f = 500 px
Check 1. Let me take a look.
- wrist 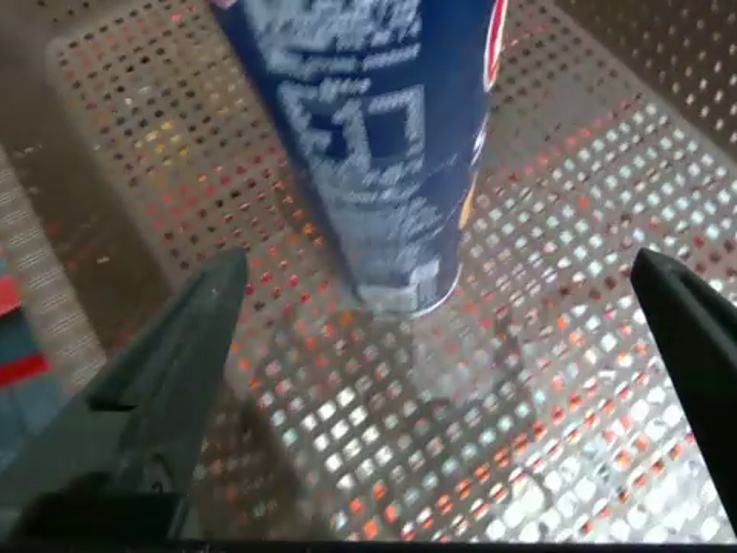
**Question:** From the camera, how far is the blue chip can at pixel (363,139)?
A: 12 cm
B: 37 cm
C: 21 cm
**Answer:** A

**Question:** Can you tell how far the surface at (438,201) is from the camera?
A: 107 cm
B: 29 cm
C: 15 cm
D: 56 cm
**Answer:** C

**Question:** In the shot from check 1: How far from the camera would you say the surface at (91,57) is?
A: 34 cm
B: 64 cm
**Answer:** A

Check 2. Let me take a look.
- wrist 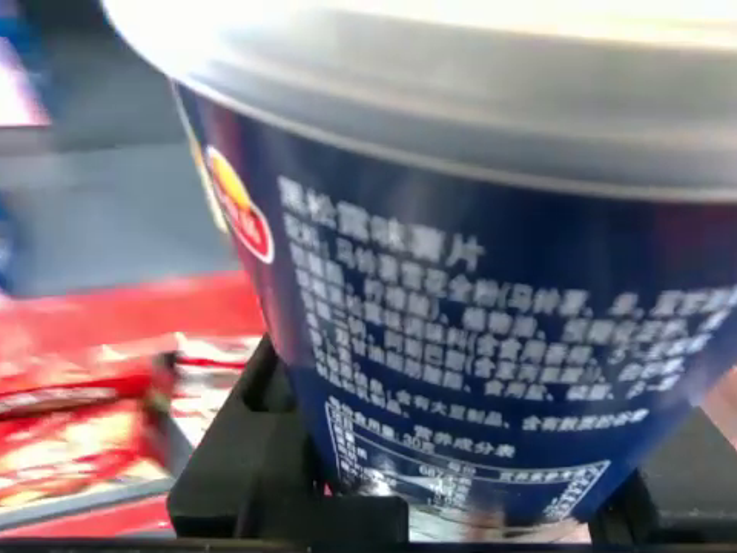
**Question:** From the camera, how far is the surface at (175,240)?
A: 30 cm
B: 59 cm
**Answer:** A

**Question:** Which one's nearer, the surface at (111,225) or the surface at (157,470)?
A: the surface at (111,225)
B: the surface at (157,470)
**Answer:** A

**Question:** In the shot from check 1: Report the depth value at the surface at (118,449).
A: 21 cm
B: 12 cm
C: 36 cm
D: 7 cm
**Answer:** D

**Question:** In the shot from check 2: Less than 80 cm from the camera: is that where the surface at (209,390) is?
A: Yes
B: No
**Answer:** A

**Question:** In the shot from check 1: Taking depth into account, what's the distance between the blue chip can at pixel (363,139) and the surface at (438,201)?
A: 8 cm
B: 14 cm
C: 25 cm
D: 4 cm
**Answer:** D

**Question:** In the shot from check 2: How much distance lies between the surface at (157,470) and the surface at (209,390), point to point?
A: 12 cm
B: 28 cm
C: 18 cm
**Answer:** A

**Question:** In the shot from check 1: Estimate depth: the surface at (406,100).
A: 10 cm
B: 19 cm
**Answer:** A

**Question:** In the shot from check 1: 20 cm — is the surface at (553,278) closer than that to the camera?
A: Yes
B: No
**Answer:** B

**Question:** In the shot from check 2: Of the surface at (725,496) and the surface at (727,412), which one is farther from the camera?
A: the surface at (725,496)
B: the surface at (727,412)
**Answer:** B

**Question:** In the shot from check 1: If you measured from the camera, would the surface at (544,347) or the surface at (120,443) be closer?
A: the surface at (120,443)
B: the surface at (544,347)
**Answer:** A

